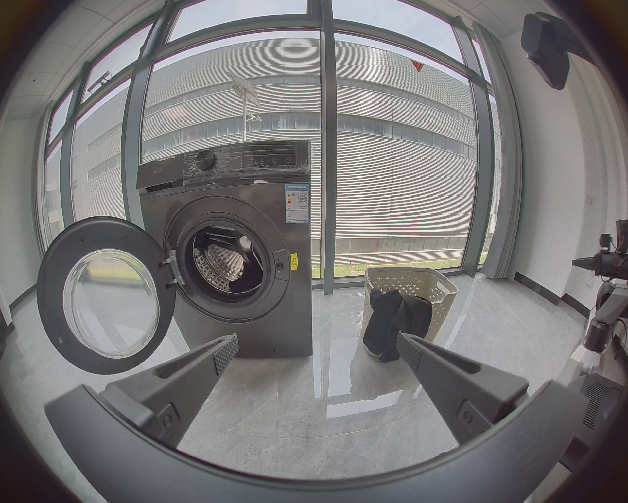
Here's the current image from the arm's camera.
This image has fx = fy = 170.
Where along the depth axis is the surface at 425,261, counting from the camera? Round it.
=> 54 inches
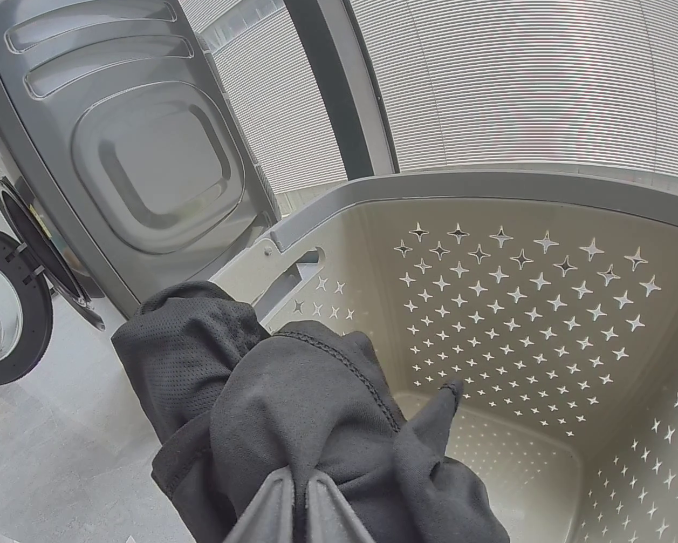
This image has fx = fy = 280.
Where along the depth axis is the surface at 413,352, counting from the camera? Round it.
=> 15 inches
